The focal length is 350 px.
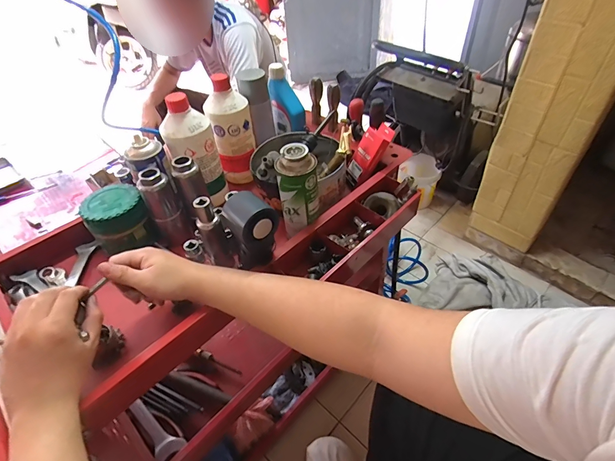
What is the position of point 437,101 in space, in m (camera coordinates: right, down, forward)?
(0.490, -0.485, 1.275)

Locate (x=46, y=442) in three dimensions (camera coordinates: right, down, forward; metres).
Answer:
(-0.242, 0.198, 0.339)

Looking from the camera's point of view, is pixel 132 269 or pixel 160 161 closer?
pixel 132 269

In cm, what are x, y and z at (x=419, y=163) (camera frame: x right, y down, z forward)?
(53.4, -31.6, 161.2)

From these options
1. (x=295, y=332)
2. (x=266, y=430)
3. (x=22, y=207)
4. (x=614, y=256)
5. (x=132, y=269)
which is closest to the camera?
(x=295, y=332)

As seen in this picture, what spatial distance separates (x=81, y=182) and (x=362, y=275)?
1521 millimetres

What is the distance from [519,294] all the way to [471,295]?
0.661ft

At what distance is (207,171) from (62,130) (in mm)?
2002

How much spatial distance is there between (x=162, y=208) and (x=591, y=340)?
594 millimetres

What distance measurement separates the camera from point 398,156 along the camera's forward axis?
73.9 centimetres

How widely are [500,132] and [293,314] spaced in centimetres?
111.8

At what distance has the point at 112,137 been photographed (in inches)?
80.65

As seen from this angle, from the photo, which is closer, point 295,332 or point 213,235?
point 295,332

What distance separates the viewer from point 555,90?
1.010 meters

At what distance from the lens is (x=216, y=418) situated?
697mm

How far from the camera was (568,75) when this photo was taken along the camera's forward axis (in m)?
0.965

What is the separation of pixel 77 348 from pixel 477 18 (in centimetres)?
263.2

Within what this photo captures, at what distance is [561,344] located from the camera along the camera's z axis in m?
0.230

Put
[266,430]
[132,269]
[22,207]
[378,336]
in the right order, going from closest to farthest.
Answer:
1. [378,336]
2. [132,269]
3. [266,430]
4. [22,207]

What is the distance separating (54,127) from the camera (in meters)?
2.212

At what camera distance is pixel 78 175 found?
1.768m

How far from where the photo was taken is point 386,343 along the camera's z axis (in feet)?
1.161

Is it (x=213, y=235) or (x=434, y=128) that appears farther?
(x=434, y=128)
